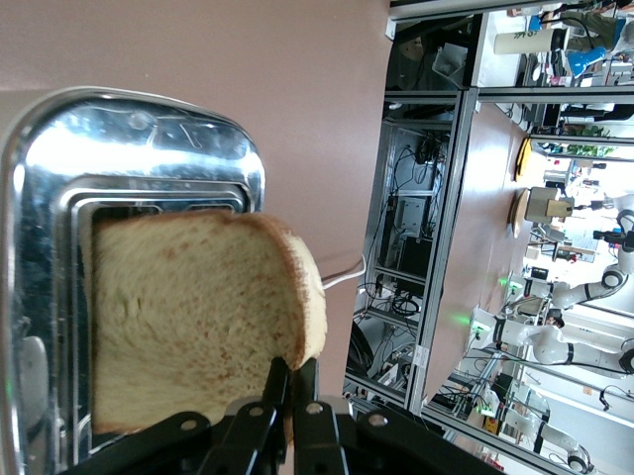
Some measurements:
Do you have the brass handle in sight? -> No.
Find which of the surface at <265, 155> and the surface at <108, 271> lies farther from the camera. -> The surface at <265, 155>.
